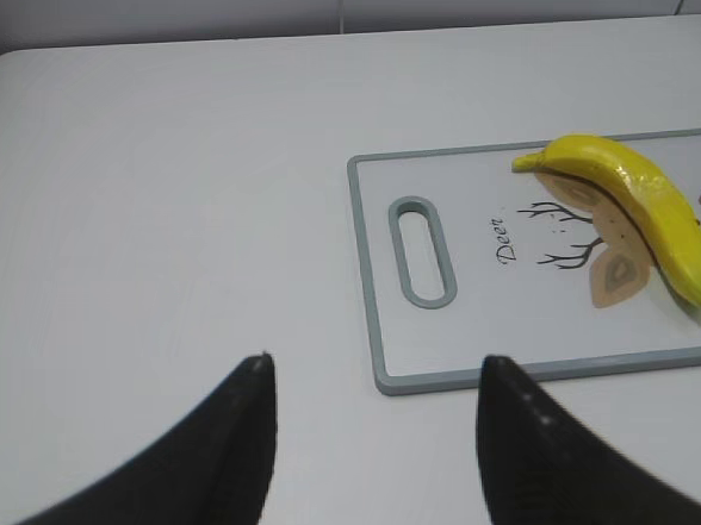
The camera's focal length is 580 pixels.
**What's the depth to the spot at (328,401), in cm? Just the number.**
37.5

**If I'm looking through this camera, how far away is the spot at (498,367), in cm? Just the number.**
10.9

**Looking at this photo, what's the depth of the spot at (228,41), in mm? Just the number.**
649

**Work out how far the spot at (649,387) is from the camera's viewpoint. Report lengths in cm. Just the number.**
37.2

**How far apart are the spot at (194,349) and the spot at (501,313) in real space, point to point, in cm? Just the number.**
21.1

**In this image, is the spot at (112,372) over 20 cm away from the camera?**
yes

